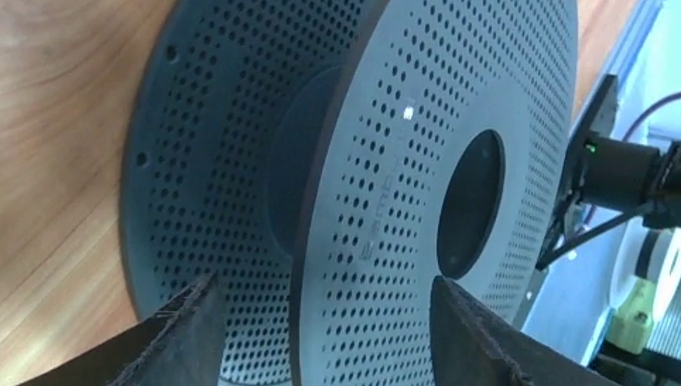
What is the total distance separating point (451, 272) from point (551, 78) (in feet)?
0.29

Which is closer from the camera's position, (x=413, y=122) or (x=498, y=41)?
(x=413, y=122)

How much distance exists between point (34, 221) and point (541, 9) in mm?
174

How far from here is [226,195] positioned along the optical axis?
0.20m

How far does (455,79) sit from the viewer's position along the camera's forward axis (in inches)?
6.77

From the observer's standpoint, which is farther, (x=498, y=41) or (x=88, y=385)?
(x=498, y=41)

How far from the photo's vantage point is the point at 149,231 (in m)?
0.18

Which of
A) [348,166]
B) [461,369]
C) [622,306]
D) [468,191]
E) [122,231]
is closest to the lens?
[461,369]

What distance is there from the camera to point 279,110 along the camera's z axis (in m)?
0.21

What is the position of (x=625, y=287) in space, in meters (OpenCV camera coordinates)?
(0.446, 0.149, 0.954)

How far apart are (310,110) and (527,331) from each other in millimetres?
444

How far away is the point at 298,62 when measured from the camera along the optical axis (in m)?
0.21

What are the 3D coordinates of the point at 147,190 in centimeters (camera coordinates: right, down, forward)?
(-5.5, -0.1, 17.3)

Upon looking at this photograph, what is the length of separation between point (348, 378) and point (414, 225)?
0.151 feet

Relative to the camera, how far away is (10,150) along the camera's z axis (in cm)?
14.1

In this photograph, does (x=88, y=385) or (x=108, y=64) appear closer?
(x=88, y=385)

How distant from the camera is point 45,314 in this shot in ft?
0.52

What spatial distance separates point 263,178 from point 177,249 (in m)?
0.04

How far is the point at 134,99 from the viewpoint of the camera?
165mm

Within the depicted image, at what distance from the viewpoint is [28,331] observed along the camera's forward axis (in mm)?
155

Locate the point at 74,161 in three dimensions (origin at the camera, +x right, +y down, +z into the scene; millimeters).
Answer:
(-68, -8, 155)

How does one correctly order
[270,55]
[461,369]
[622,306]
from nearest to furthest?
[461,369] → [270,55] → [622,306]

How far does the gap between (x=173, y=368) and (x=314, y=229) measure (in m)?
0.05
